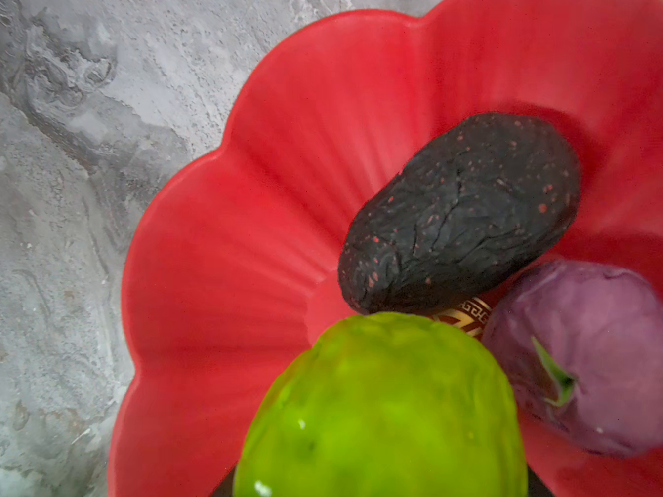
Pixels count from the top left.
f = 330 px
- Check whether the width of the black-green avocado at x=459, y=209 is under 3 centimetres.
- no
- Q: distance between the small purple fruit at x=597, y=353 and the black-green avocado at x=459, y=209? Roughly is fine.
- 5 centimetres
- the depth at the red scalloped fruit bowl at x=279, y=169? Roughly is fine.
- 14 centimetres
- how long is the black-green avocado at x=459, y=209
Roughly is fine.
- 9 centimetres
